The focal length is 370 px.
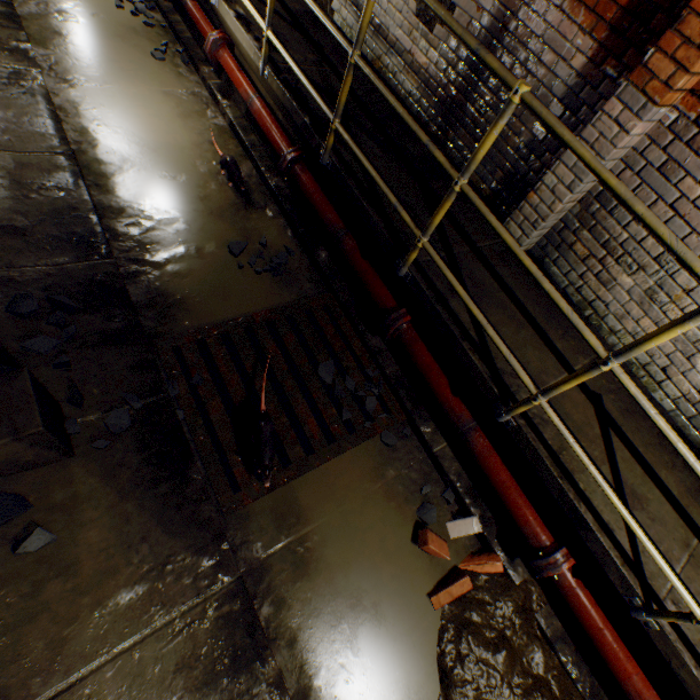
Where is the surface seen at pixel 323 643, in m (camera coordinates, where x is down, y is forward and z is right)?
(1.81, 2.27, -0.16)

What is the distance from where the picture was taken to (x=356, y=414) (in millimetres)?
3063

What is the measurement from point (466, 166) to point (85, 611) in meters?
3.06

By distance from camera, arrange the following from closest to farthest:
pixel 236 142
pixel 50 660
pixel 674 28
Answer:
pixel 50 660
pixel 674 28
pixel 236 142

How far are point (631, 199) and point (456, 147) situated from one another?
2573 mm

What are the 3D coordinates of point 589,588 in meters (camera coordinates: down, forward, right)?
(1.59, 2.44, 1.60)

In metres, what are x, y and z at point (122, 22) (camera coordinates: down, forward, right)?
(-4.20, 4.72, -2.93)

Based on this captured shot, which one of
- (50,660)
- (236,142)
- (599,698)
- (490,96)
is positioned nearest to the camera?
(50,660)

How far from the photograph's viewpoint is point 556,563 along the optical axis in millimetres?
2393

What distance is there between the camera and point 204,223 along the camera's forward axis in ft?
11.7

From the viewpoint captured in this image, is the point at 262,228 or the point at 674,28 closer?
the point at 674,28

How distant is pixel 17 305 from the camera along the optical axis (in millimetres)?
2422

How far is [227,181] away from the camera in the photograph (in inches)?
155

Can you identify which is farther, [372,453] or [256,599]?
[372,453]

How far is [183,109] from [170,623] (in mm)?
4953

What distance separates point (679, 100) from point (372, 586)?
3690 mm

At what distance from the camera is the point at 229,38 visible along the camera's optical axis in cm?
421

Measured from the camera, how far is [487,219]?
2030 millimetres

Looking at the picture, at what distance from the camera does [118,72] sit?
4225 millimetres

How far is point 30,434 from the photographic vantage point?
5.68 ft

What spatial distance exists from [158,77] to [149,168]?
167 cm

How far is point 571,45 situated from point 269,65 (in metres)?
2.54

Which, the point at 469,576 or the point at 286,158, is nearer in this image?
the point at 469,576
